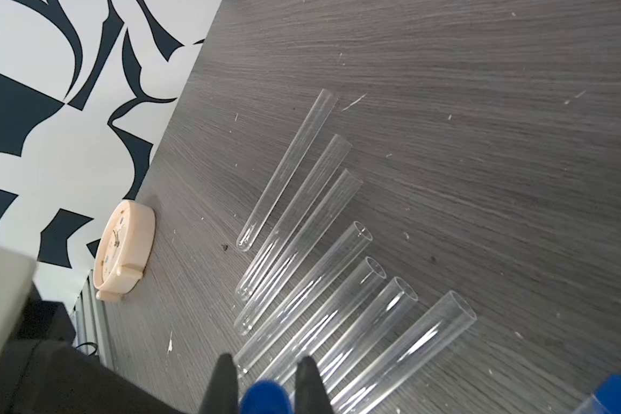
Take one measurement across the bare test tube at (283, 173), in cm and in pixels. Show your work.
Physical span ≈ 15.8 cm
Edge pixels: (240, 249), (331, 92)
Span in pixels = √((331 − 240)² + (249 − 92)²) = 181 px
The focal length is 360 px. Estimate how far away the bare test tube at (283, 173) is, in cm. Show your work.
Depth = focal length × physical span ÷ span in pixels = 360 × 15.8 ÷ 181 = 31.4 cm
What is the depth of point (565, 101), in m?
0.172
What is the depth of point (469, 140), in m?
0.203
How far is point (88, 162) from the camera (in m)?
0.647
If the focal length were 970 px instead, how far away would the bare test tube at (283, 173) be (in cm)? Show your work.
Depth = focal length × physical span ÷ span in pixels = 970 × 15.8 ÷ 181 = 84.7 cm
